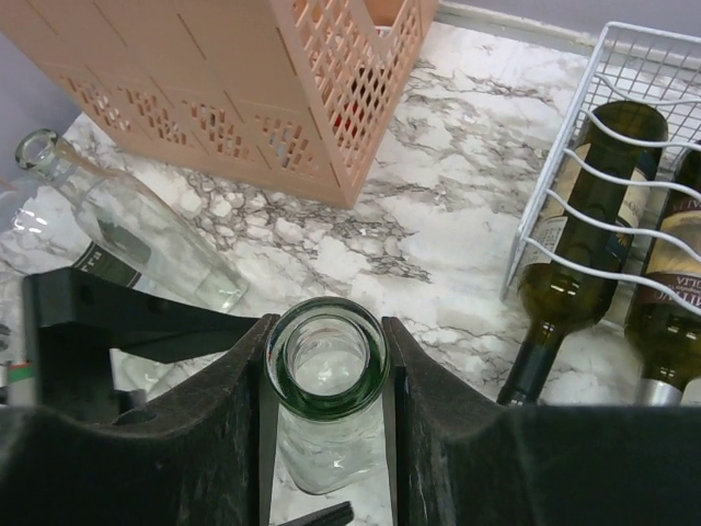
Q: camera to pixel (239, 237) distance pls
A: Roughly 21.0 in.
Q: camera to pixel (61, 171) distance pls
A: Roughly 11.2 in.
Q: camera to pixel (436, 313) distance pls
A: Roughly 18.0 in.
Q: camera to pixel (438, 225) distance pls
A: Roughly 19.5 in.
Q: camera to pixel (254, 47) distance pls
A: Roughly 13.0 in.
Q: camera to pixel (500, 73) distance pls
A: Roughly 21.9 in.
